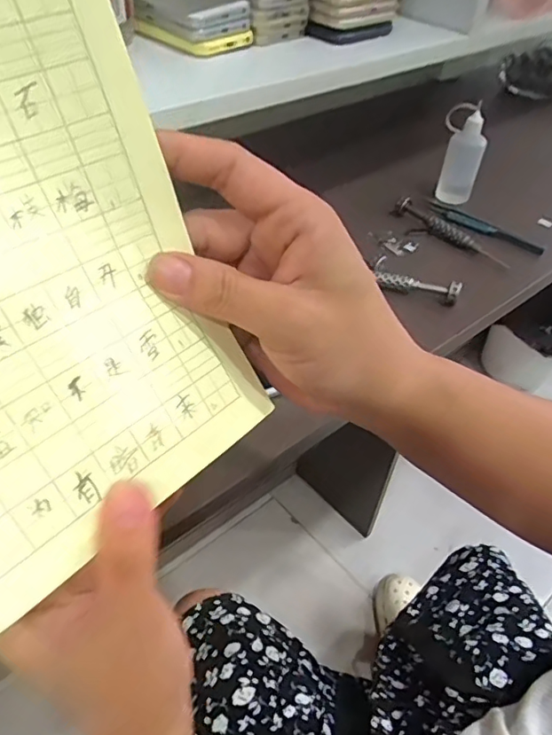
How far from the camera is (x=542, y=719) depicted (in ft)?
0.777

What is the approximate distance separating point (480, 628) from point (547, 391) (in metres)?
1.229

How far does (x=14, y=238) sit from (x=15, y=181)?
0.056 feet

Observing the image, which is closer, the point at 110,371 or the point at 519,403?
the point at 110,371

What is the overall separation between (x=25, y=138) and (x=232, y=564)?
1.058 m

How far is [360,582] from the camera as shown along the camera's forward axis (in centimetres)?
115.0

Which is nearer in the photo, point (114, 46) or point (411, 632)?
point (114, 46)

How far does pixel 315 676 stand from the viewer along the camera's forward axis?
55.9 centimetres

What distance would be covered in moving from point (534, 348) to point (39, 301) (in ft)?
4.898

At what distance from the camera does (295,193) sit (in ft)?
0.649

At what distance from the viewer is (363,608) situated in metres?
1.105

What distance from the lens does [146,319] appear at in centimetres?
19.2

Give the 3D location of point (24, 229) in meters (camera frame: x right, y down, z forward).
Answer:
(-0.077, -0.042, 0.166)

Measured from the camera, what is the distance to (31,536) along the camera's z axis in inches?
6.29

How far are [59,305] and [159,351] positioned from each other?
0.037m

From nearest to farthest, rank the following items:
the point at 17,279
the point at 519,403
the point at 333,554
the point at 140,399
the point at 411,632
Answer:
the point at 17,279 → the point at 140,399 → the point at 519,403 → the point at 411,632 → the point at 333,554

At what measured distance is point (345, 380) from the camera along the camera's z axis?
0.659 ft

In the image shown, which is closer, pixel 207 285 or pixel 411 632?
pixel 207 285

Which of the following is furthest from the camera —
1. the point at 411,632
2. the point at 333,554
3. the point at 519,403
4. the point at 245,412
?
the point at 333,554

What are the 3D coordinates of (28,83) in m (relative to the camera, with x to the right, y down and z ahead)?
(-0.073, -0.084, 0.162)

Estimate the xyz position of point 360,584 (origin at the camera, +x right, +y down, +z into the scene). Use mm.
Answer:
(185, 476, 1147)

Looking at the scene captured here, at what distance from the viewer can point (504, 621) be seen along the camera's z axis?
57.7 cm
